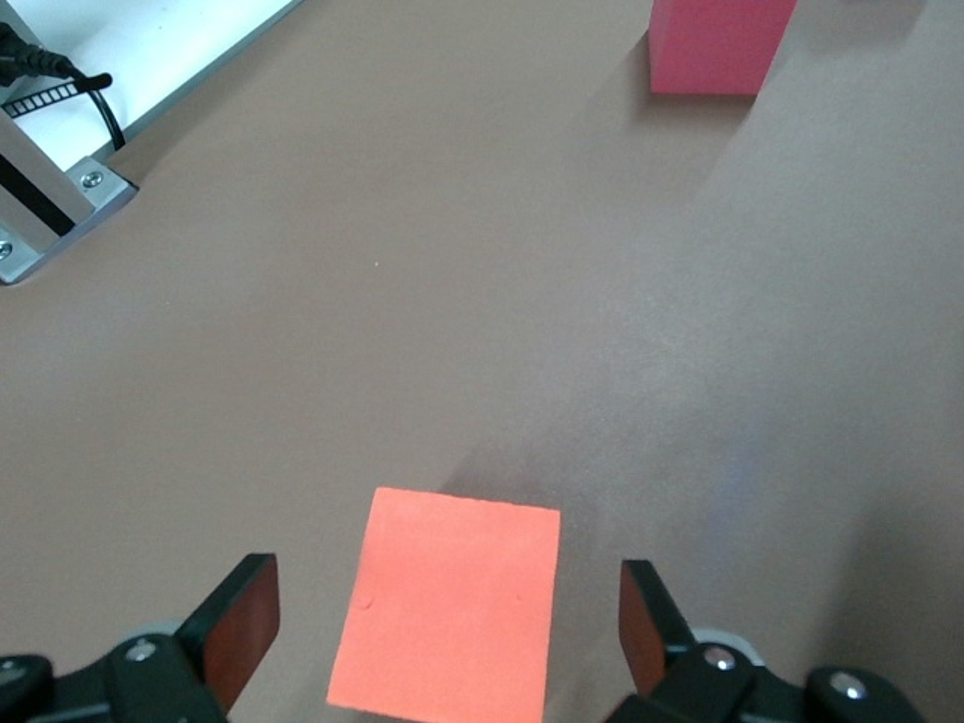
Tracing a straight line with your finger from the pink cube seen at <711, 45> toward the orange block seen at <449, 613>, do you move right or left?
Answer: left
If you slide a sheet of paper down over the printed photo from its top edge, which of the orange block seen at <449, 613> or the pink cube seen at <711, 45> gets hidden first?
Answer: the pink cube
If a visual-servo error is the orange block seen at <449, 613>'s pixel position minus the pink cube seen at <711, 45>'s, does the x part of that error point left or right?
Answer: left
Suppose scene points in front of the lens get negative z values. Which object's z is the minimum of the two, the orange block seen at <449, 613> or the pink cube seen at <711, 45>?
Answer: the pink cube
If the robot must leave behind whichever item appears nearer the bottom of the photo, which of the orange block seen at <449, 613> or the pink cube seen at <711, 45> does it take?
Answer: the pink cube
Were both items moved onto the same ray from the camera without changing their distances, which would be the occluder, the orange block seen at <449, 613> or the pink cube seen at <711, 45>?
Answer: the orange block
